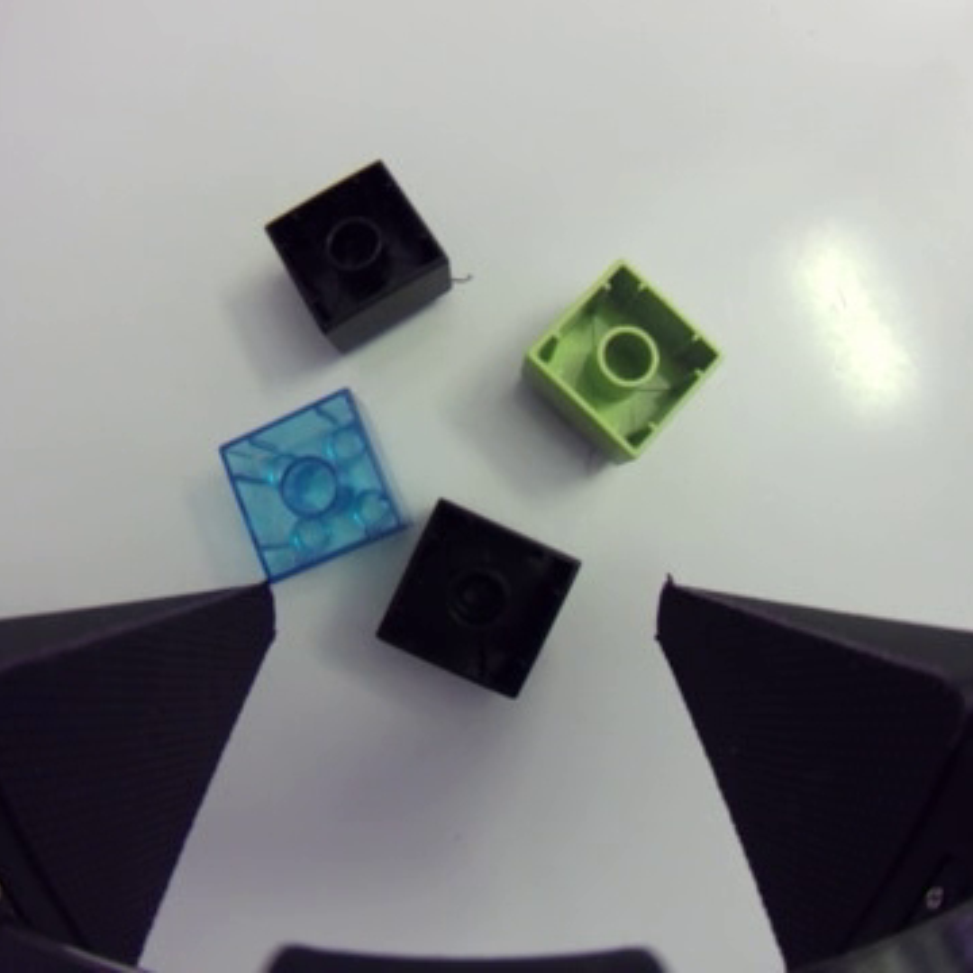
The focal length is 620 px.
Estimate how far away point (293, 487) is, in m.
0.124
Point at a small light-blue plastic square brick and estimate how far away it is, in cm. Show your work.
Position in the image: (312, 487)
Edge pixels: (282, 417), (338, 554)
Size in the image = √((338 − 282)² + (554 − 417)²) = 148 px
Actual size ≈ 3.1 cm
Distance = focal length × actual size / size in the image = 620 × 3.1 / 148 = 13.0 cm
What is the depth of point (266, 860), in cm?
13.3
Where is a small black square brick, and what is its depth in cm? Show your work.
Position in the image: (485, 582)
Edge pixels: (409, 567), (547, 631)
Size in the image = √((547 − 409)² + (631 − 567)²) = 152 px
Actual size ≈ 3.1 cm
Distance = focal length × actual size / size in the image = 620 × 3.1 / 152 = 12.6 cm
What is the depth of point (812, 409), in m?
0.142
